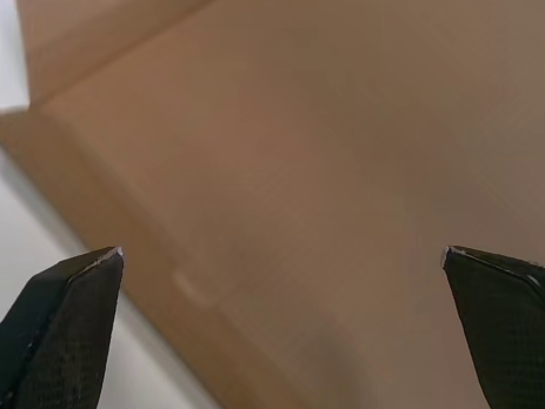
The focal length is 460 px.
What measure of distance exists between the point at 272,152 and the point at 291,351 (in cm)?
8.0

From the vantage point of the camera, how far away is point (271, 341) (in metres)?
0.149

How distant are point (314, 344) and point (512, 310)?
8.0cm

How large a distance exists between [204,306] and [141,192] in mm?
52

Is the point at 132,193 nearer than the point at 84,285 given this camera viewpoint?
No

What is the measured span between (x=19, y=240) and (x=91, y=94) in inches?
2.73

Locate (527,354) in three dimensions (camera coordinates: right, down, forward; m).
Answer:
(0.040, 0.023, 0.073)

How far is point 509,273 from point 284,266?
92mm

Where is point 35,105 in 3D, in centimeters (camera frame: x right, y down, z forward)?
(-9.9, -4.2, 18.8)

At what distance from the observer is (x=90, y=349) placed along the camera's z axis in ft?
0.249

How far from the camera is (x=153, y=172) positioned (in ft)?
0.593

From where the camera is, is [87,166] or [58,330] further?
[87,166]

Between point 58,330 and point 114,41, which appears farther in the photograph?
point 114,41

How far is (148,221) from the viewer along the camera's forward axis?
0.556 ft

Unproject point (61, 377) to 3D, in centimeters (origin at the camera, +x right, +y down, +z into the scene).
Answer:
(-3.1, 2.5, 6.4)

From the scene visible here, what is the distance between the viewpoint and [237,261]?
0.538ft

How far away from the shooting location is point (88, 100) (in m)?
0.195

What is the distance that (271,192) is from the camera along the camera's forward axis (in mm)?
179

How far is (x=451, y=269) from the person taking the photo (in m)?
0.099

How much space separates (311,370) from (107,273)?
81mm

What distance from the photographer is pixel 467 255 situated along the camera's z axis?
0.093 metres
